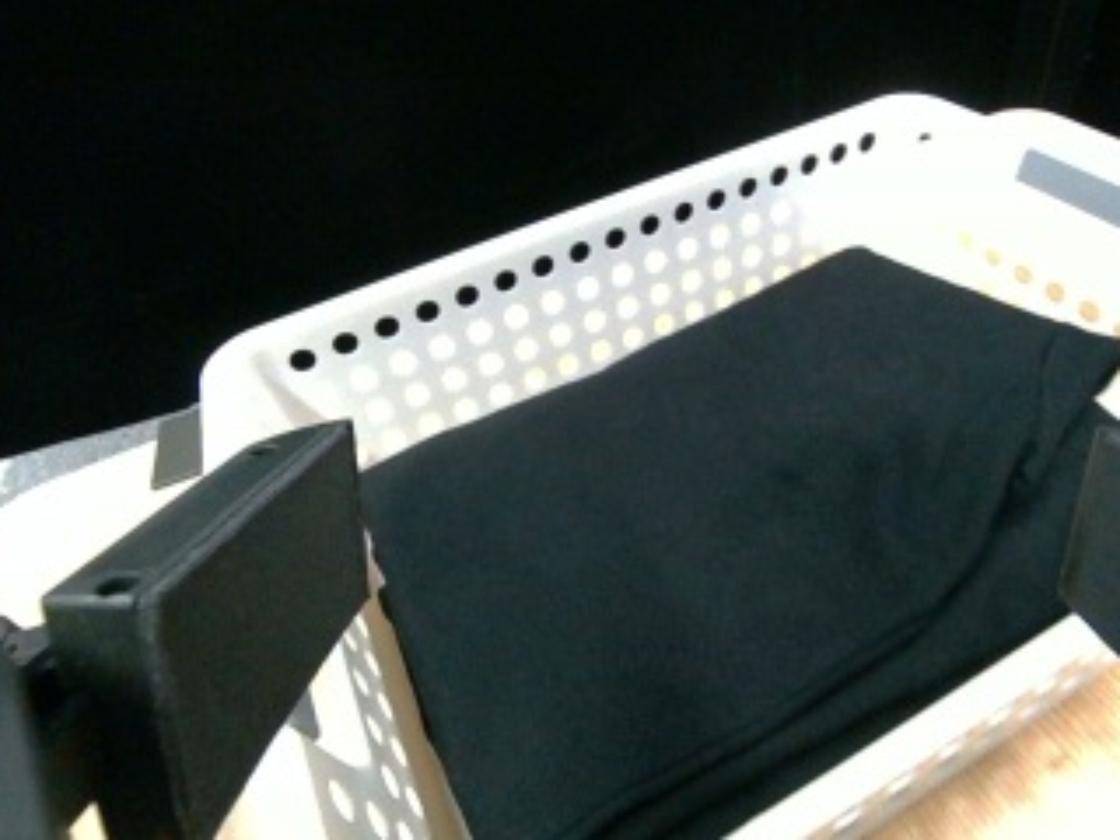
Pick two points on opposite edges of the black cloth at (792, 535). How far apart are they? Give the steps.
True span ~ 20.7 cm
Edges: (425, 702), (1089, 401)
Apparent span = sqrt((1089 - 425)**2 + (702 - 401)**2) = 729 px
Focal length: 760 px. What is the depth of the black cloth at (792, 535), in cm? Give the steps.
Depth = focal length * true span / apparent span = 760 * 20.7 / 729 = 21.6 cm
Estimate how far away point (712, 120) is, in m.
1.13
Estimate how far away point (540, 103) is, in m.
1.03
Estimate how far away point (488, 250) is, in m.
0.27
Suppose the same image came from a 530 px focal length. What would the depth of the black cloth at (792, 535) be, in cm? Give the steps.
Depth = focal length * true span / apparent span = 530 * 20.7 / 729 = 15.0 cm
